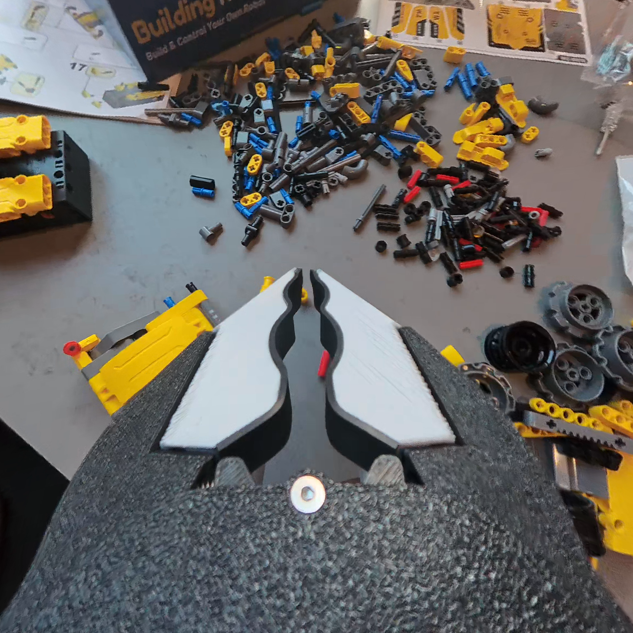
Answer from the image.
> Okay, the point at (302, 18) versus the point at (156, 417): which one's closer to the camera?
point at (156, 417)
> Depth estimate for the point at (146, 227), please. I need it in cm. Just the number.
20.5
> Going by depth from the camera, is the point at (494, 316) the nearer one relative to the point at (583, 162)? True or false?
True.
> How far from the camera would you say the point at (124, 211) is (cm)? Just the number.
20.7
> Please determine how far apart the point at (583, 162) and the point at (146, 227) are. I need it in cm. Just the number.
33.6
